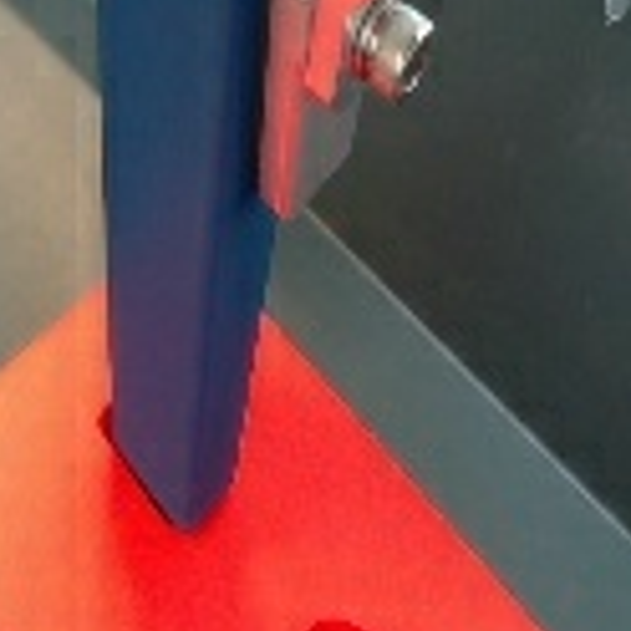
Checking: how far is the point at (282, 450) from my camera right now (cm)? 24.0 cm.
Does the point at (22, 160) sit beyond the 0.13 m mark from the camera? Yep.
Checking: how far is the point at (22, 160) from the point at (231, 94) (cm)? 23.7 cm.
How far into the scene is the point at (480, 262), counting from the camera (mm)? 315 mm.
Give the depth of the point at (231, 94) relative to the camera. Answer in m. 0.126 m.
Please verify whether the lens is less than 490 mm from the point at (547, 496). Yep.
